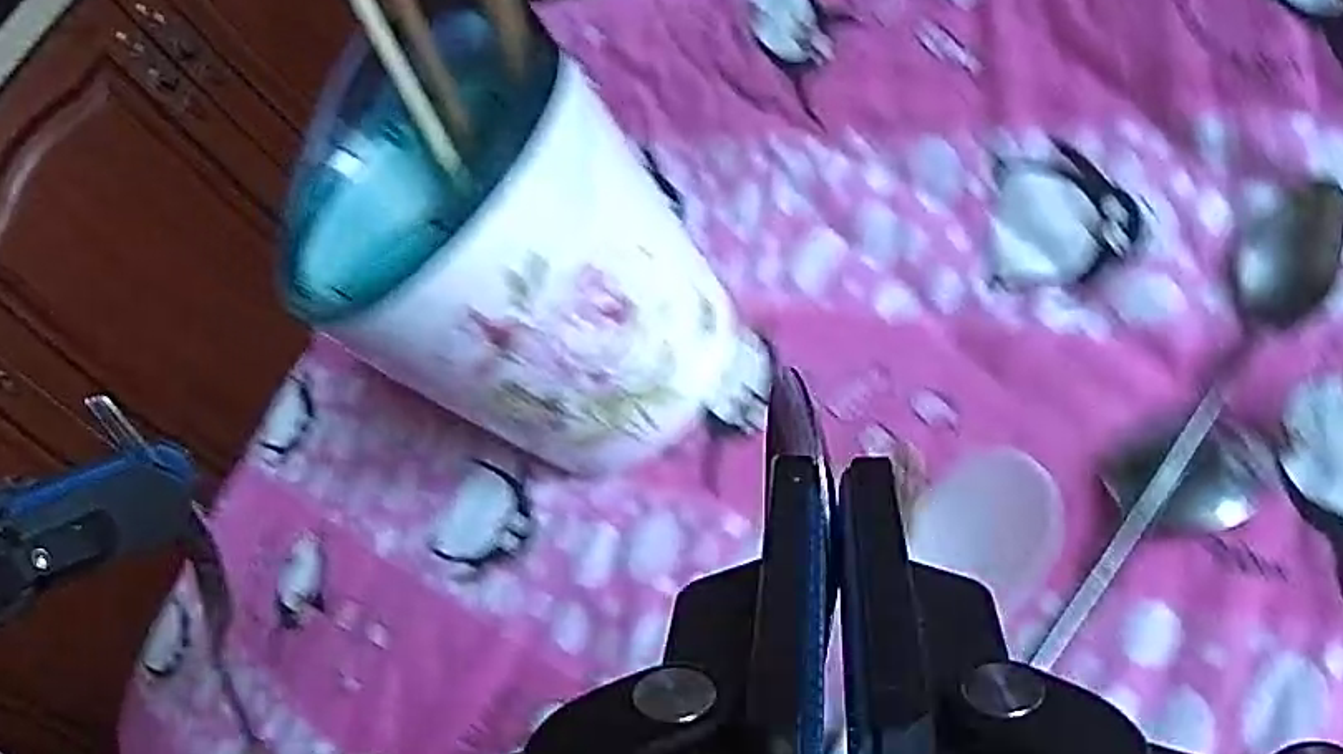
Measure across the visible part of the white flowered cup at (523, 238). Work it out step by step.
Real size ≈ 10.1 cm
Opposite edges: (418, 390), (609, 115)
Apparent size = √((609 - 418)² + (390 - 115)²) = 335 px
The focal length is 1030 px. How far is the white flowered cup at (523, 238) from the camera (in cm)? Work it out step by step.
Depth = focal length · real size / apparent size = 1030 · 10.1 / 335 = 31.1 cm
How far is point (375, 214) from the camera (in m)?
0.341
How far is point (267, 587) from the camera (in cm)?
39.6
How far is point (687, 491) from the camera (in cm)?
31.5
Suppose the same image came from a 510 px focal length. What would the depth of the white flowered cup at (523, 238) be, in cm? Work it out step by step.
Depth = focal length · real size / apparent size = 510 · 10.1 / 335 = 15.4 cm
